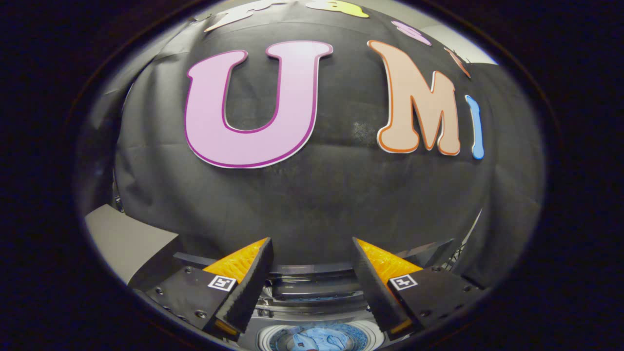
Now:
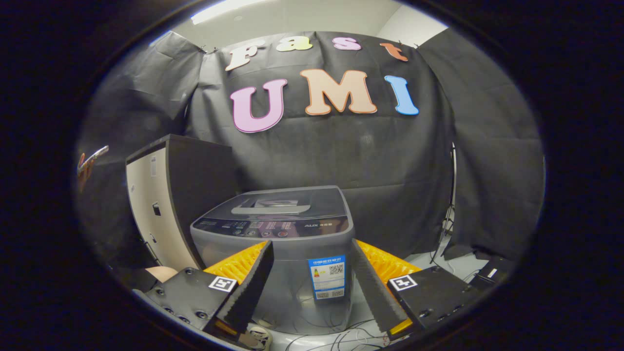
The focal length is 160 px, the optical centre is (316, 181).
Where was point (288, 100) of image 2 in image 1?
[330, 93]
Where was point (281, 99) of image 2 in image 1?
[313, 89]
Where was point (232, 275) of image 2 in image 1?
on the gripper
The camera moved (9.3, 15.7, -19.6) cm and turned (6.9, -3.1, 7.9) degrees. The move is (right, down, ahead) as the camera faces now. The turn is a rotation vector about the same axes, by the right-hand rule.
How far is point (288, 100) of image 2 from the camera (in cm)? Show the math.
Same point in image 1: (330, 93)
Lens distortion: too large to triangulate
Estimated depth ≈ 40.4 cm
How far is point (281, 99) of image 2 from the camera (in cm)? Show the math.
Same point in image 1: (313, 89)
Lens distortion: too large to triangulate
Estimated depth ≈ 40.4 cm
